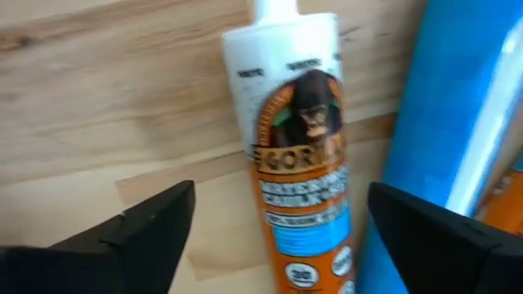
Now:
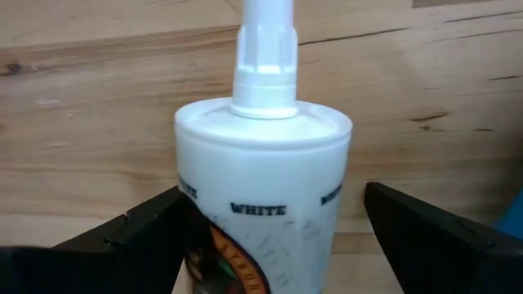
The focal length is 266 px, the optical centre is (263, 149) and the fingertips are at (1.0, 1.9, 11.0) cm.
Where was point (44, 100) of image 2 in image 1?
[55, 64]
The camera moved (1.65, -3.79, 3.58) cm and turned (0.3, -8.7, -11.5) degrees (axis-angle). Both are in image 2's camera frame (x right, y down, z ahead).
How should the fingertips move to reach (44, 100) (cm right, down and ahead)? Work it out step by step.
In image 1: (55, 64)
Lens distortion: small
With the camera's turn undone = (55, 64) rotated by (-0.3, 8.7, 11.5) degrees = (132, 41)
Shift in x = 132 − 44 = 88 px
Pixels from centre = 132 − 263 = -131 px
Depth = (focal length × move right − pixels from centre × move ahead) / shift = (266 × 1.65 − (-131) × 3.58) / 88 = (438.9 − (-468.98)) / 88 = 907.88 / 88 = 10.3 cm
Right of the camera = (x − centre x) × depth / focal length = (44 − 263) × 10.3 / 266 = -8.5 cm
Down from the camera = (y − centre y) × depth / focal length = (100 − 149) × 10.3 / 266 = -1.9 cm
Offset = (right, down, depth) − fingertips = (-8.5, -1.9, 10.3) − (1.0, 1.9, 11.0) = (-9.5, -3.8, -0.7) cm
Between the fingers? no
